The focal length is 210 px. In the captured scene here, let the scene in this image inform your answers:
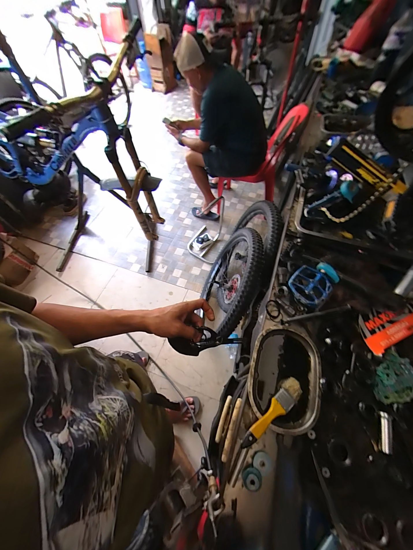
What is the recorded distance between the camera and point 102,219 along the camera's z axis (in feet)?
6.30

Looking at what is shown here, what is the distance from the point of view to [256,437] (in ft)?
1.34

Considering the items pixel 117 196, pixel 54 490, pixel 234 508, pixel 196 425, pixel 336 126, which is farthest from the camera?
pixel 117 196

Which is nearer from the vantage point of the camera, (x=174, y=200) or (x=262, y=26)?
(x=262, y=26)

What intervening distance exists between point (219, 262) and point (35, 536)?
53.17 inches

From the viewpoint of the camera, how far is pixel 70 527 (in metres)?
0.17

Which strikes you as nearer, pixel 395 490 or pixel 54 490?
pixel 54 490

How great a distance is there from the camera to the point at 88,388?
295mm

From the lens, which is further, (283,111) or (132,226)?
(283,111)

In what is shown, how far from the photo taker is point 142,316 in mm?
405

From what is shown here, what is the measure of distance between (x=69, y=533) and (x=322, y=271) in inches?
25.14

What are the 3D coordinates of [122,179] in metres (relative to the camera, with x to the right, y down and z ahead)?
(-0.373, -0.425, 0.939)

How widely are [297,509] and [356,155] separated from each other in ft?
2.65

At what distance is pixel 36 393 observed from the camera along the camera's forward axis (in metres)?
0.20

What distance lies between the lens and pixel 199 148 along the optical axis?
141.8cm

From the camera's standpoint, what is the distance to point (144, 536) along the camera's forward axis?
0.76 m

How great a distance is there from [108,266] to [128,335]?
2.058ft

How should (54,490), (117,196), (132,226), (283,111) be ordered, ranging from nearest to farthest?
1. (54,490)
2. (117,196)
3. (132,226)
4. (283,111)

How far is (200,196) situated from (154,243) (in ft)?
2.25

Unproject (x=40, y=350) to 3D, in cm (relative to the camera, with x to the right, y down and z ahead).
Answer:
(-17.8, 8.0, 22.6)

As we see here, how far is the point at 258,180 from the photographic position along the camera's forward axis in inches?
60.22

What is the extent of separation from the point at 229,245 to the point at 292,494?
42.83 inches

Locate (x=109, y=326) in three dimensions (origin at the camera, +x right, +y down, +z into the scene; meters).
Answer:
(-0.183, 0.097, 0.399)
